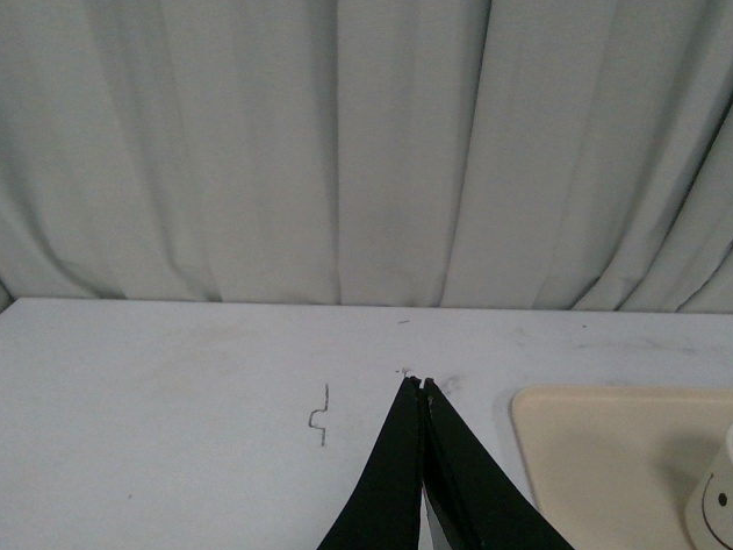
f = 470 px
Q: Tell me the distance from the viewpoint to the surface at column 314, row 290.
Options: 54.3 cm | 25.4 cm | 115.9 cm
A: 54.3 cm
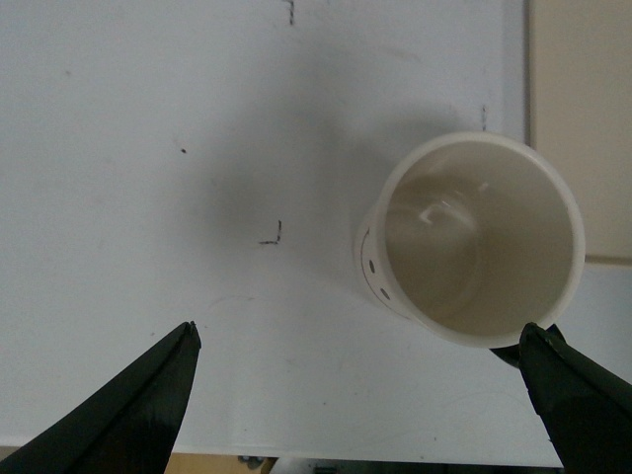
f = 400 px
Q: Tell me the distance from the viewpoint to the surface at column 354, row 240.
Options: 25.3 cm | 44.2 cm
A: 25.3 cm
